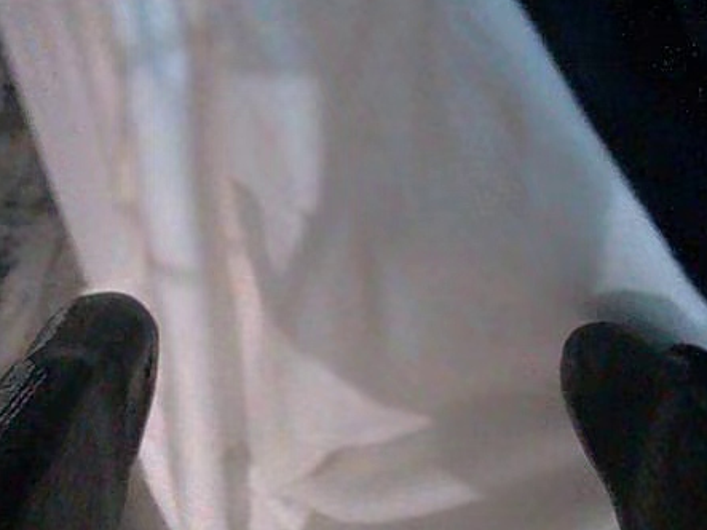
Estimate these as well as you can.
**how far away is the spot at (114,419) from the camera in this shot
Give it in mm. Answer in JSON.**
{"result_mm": 70}

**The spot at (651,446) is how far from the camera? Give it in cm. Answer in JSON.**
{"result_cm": 8.0}

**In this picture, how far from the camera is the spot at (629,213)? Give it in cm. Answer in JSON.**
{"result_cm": 8.9}

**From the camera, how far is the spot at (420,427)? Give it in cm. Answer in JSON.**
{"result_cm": 15.0}

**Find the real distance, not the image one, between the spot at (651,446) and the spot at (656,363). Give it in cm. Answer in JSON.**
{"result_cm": 1.0}

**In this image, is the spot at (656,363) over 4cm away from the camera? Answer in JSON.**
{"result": true}

